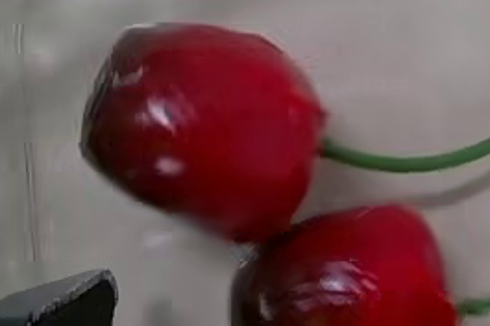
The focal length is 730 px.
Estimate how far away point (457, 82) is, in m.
0.109
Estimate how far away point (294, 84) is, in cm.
9.6
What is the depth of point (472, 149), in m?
0.109
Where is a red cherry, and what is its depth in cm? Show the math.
Position in the image: (202, 115)
Endpoints: (98, 75), (311, 166)
Size in pixels = sqrt((311 - 98)^2 + (166 - 75)^2) = 232 px
Actual size ≈ 3.0 cm
Depth = focal length * actual size / size in pixels = 730 * 3.0 / 232 = 9.4 cm
